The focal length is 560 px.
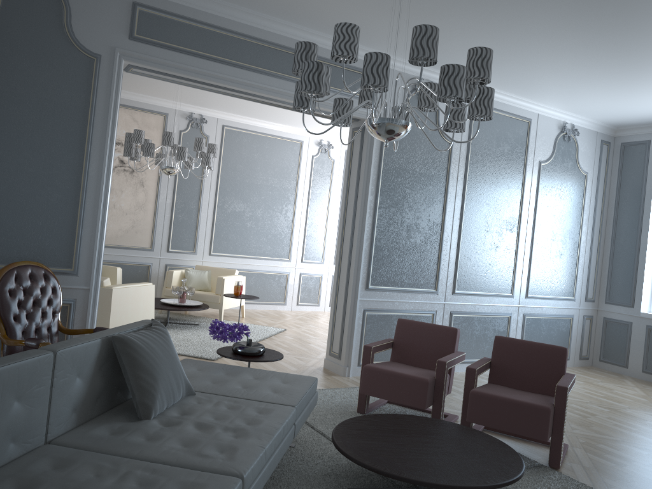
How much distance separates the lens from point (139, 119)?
24.0 ft

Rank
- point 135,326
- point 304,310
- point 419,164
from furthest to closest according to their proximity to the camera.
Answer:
point 304,310 → point 419,164 → point 135,326

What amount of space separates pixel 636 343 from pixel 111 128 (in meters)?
5.64

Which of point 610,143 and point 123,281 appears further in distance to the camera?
point 123,281

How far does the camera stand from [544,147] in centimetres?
591

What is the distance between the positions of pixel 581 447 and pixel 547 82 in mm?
3123

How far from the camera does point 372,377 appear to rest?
3594mm

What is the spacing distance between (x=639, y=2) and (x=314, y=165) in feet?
18.7

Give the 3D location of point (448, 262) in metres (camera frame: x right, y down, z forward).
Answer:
(1.15, 0.26, 5.31)

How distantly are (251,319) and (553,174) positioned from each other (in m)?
4.02

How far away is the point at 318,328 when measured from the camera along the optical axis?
23.4 feet

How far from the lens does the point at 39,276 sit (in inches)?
132

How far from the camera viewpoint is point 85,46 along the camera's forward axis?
362 centimetres

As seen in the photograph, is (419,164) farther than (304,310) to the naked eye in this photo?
No

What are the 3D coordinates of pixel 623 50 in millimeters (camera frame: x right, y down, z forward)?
(2185, -1351, 4144)

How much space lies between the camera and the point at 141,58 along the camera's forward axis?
150 inches

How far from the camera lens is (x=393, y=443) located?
260 cm

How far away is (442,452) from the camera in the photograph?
8.37ft

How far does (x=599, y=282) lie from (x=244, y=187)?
4777 millimetres

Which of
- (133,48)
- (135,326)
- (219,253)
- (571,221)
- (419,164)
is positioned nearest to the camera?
(135,326)

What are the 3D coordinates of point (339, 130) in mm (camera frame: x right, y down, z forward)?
(191, -1529, 8264)

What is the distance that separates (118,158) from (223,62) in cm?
367
